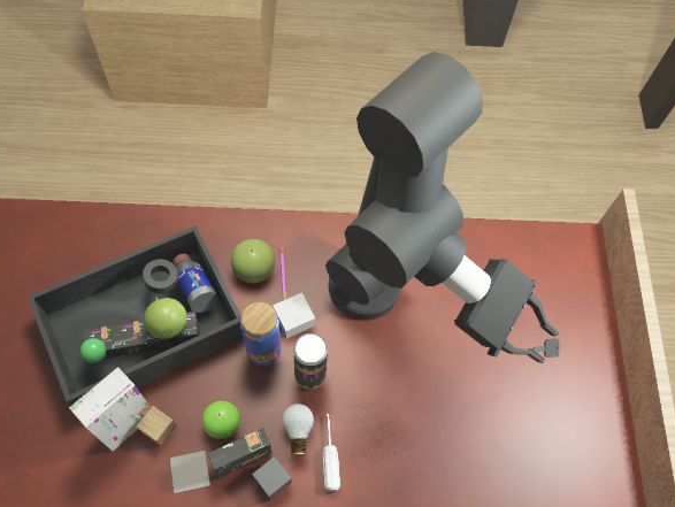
The range from the camera to the box at (112, 409) is 1039 mm.
Looking at the ball at (93, 351) and the surface at (339, 235), what sits nearer the lens is the ball at (93, 351).
The tile at (190, 471) has a depth from the camera of 1140 mm.
The camera depth at the jar at (261, 333) is 1098 mm.
The distance between the lens and the surface at (332, 287) is 1262 mm.
The surface at (151, 365) appears at a camera distance of 1152 mm.
The distance from the camera to the surface at (127, 450) is 1154 mm.
